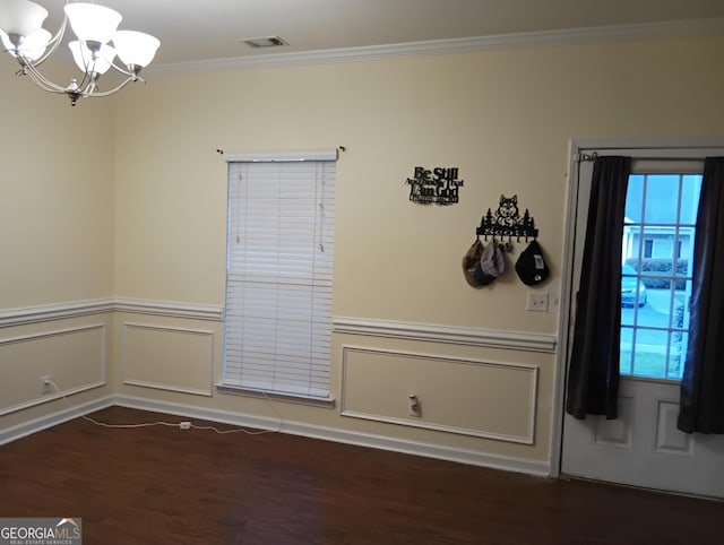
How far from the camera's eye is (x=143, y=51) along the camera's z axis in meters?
2.15

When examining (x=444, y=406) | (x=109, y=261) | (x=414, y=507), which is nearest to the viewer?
(x=414, y=507)

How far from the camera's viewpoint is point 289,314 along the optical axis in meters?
3.84

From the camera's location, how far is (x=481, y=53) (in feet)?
10.8

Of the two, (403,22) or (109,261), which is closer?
(403,22)

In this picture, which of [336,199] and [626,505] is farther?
[336,199]

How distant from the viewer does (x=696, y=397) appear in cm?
295

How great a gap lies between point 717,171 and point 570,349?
4.17 feet

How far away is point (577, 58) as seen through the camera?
3.13m

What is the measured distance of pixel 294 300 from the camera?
12.5 ft

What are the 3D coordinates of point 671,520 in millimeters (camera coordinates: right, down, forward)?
(1648, 1322, 2822)

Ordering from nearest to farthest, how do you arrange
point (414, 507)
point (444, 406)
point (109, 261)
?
point (414, 507)
point (444, 406)
point (109, 261)

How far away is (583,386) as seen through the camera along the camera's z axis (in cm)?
312

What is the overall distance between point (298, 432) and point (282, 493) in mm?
845

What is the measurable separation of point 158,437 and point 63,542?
48.3 inches

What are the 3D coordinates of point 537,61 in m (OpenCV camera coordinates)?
(1.06, -1.27, 3.20)

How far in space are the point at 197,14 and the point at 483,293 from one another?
7.77ft

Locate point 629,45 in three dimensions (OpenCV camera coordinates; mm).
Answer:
(1533, -1300, 3037)

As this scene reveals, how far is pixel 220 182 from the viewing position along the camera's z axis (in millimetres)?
3928

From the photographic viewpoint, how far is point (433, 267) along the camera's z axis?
3461 mm

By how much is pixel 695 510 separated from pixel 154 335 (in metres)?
3.79

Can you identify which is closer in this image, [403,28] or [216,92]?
[403,28]

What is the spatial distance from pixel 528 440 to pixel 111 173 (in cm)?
365
